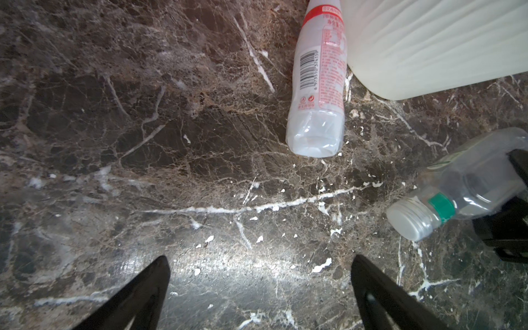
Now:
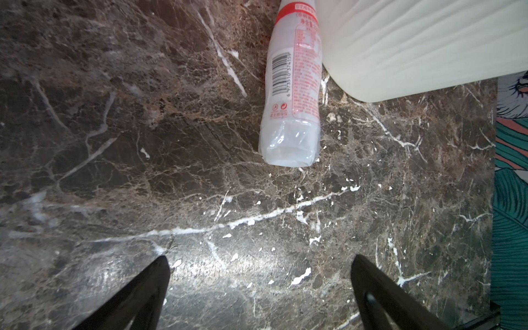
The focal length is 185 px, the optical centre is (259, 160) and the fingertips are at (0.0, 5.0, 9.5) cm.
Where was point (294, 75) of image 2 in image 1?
[321, 70]
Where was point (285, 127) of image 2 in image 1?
[311, 117]
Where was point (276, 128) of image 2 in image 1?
[304, 118]
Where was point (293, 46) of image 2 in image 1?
[320, 44]
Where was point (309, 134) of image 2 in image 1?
[334, 123]
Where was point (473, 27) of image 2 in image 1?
[490, 25]
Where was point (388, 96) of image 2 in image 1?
[412, 94]
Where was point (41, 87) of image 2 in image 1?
[110, 81]
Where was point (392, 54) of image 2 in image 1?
[416, 51]
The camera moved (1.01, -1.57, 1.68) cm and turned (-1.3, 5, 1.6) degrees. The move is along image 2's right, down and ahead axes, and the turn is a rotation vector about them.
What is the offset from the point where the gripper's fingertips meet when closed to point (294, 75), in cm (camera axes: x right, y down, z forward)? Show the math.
In image 1: (321, 70)
Lens distortion: small
Without the rotation = (321, 70) rotated by (1.3, -5, -1.6) degrees = (302, 66)
Parallax in y = 66 − 75 = -9 px, too small to triangulate
Depth ≈ 16.0 cm
Right of the camera ≈ 3.0 cm
Down from the camera ≈ -6.8 cm
From the fingertips = (right, down, depth) − fingertips = (3.0, -6.8, 16.0) − (0.0, 5.0, 9.5) = (3.0, -11.8, 6.5) cm
Between the fingers? no
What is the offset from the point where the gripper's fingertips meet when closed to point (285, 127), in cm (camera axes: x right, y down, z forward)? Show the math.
In image 1: (311, 117)
Lens distortion: small, but non-square pixels can throw off triangulation
Depth ≈ 15.2 cm
Right of the camera ≈ 2.1 cm
Down from the camera ≈ -2.5 cm
From the fingertips = (right, down, depth) − fingertips = (2.1, -2.5, 15.2) − (0.0, 5.0, 9.5) = (2.1, -7.5, 5.7) cm
Between the fingers? no
